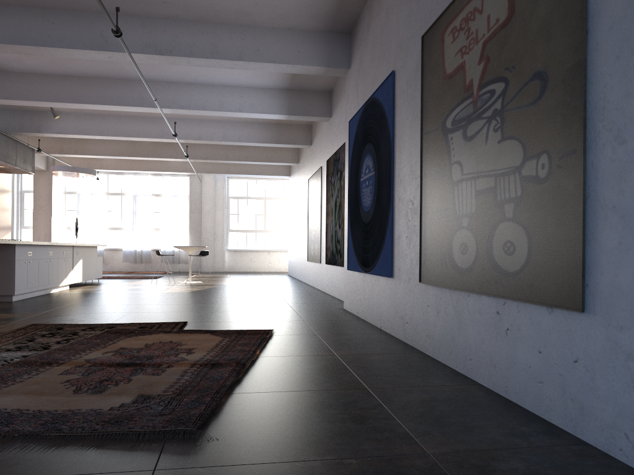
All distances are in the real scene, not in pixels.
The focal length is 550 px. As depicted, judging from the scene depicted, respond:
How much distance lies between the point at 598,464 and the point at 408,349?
2.58 metres

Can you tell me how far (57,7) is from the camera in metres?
7.08

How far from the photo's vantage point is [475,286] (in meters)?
3.60

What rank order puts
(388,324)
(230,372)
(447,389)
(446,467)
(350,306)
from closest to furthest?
1. (446,467)
2. (447,389)
3. (230,372)
4. (388,324)
5. (350,306)

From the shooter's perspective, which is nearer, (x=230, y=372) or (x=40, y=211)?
(x=230, y=372)

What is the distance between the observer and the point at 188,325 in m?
6.12

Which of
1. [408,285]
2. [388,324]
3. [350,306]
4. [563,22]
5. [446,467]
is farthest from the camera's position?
[350,306]

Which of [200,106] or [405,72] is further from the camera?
[200,106]

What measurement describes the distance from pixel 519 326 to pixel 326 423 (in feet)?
3.96

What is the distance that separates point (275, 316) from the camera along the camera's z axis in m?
7.00

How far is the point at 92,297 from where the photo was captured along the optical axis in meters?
9.61

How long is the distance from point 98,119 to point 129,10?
6227 millimetres

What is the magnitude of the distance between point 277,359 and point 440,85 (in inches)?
97.7

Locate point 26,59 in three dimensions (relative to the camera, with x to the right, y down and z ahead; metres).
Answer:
(-5.18, -3.14, 9.06)

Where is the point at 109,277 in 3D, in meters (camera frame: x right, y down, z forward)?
(-6.80, 0.82, 16.17)

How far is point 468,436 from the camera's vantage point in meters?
2.52

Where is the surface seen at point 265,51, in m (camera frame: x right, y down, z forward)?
(-1.04, -2.76, 7.65)

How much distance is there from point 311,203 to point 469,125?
999 cm

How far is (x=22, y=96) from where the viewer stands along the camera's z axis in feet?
31.9

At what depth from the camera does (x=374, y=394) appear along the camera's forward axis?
3.24 meters

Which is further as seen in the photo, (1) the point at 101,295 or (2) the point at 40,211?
(2) the point at 40,211

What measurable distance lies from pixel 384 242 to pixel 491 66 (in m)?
2.72

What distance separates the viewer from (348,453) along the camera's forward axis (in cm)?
230
